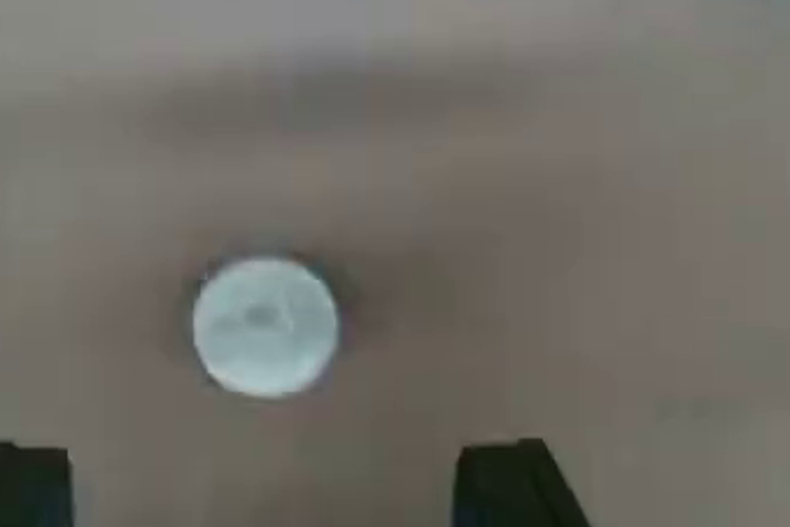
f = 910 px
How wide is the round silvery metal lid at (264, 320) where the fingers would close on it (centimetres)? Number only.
6.0
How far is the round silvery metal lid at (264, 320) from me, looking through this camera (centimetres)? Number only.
37.6
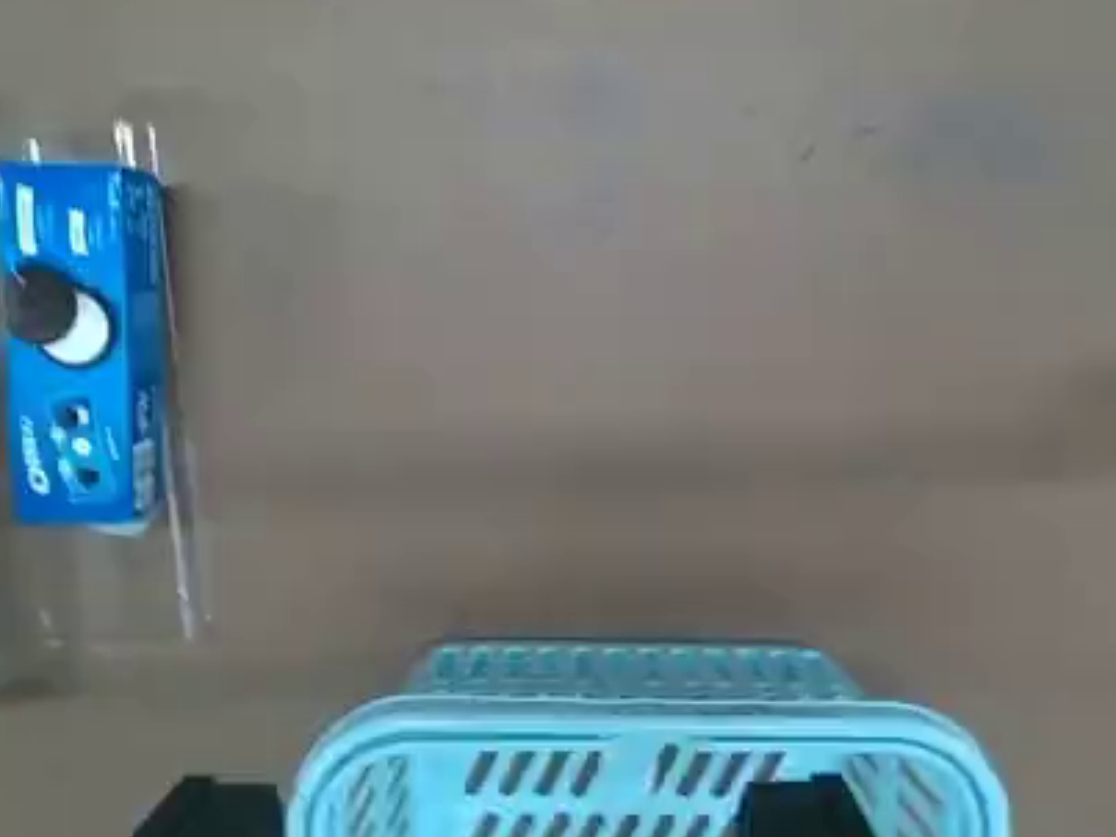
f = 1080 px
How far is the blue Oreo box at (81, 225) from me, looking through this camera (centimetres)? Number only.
50.9
